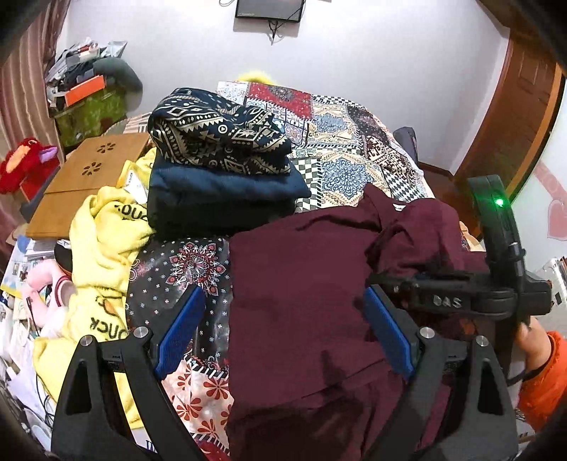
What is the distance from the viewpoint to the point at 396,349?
0.068 m

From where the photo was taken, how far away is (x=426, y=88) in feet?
3.845

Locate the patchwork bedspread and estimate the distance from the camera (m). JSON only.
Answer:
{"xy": [355, 142], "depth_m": 0.602}

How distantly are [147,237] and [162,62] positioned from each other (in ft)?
4.765

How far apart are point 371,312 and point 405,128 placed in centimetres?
178.5

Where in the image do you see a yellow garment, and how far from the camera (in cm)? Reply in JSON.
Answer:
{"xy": [102, 255], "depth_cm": 24.4}

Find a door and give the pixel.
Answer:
[514,116]

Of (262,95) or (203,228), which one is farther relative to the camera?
(262,95)

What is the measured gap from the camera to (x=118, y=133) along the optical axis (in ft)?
2.215

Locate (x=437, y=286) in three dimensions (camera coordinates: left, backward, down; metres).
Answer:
(-0.106, -0.120, 0.040)

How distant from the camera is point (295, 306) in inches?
8.79

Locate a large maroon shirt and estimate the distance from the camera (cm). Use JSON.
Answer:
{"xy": [302, 284], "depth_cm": 24.9}

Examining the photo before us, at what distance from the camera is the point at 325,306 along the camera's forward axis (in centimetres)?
22.0

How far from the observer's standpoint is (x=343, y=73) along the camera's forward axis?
46.22 inches

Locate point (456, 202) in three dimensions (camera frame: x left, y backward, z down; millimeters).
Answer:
(-1604, -1543, -243)

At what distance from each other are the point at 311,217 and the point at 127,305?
30.0 cm

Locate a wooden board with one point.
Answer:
(84,181)

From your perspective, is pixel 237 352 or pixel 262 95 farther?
pixel 262 95

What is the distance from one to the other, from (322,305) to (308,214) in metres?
0.157

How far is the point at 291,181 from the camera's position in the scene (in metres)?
0.319

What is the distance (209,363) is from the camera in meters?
0.213
